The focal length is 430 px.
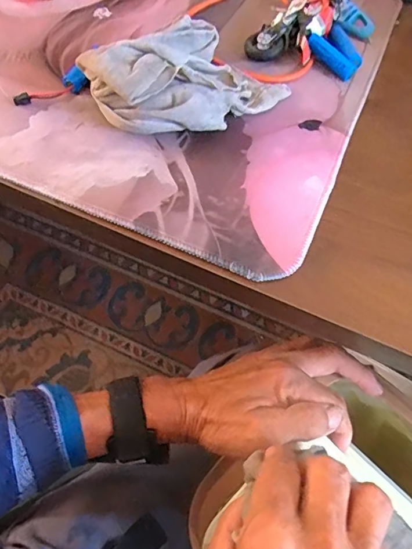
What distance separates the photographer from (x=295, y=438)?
0.930 feet

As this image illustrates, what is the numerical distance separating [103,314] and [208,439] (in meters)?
0.83

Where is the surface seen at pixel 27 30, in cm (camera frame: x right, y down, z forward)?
(-16.9, -23.1, 40.2)

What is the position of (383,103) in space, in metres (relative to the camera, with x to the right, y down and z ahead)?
(0.155, -0.150, 0.373)

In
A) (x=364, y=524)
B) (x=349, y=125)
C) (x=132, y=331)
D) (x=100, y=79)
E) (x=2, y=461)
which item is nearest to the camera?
(x=364, y=524)

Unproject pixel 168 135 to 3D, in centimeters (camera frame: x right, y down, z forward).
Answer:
(-2.9, -10.9, 33.4)

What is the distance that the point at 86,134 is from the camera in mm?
338

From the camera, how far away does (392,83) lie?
1.271ft

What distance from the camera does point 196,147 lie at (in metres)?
0.33

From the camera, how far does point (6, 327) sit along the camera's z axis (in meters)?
1.06

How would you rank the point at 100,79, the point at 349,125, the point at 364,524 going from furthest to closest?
the point at 349,125 → the point at 100,79 → the point at 364,524

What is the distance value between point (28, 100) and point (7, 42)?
9.8 centimetres

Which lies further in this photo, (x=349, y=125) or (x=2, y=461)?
(x=349, y=125)

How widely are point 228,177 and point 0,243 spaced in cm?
106.1

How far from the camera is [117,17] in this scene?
42.2 cm

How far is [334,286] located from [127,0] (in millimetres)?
369

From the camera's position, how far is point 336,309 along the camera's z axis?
0.27 meters

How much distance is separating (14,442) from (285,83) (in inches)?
13.70

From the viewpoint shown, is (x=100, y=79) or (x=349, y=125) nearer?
(x=100, y=79)

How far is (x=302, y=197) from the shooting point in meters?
0.31

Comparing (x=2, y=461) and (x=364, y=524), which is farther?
(x=2, y=461)

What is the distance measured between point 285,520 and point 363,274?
0.16m

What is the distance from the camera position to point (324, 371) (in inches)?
13.33
